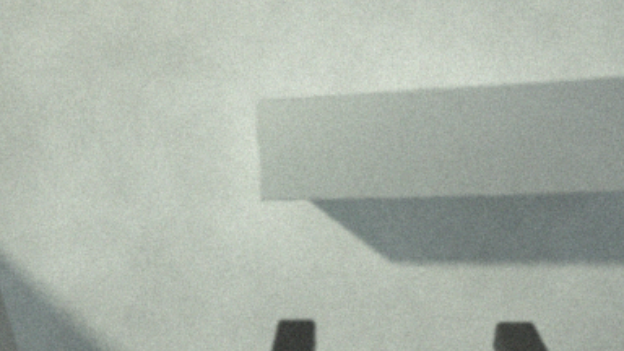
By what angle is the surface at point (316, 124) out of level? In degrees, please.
approx. 0°

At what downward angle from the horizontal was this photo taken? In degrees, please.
approx. 74°

